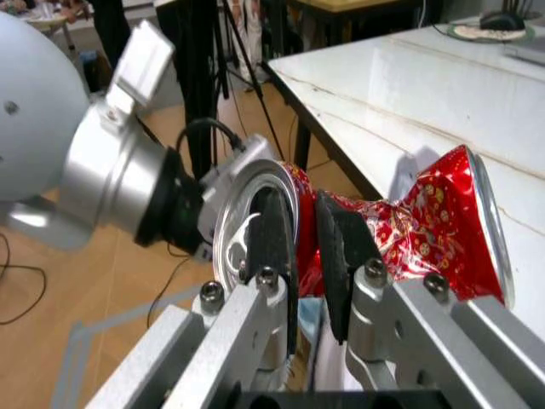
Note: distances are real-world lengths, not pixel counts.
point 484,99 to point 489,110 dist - 41 millimetres
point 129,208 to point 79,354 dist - 1254 millimetres
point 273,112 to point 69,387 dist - 2076 millimetres
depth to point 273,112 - 2564 millimetres
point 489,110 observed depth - 510 millimetres
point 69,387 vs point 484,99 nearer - point 484,99
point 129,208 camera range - 229 millimetres
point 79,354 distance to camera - 1158 millimetres
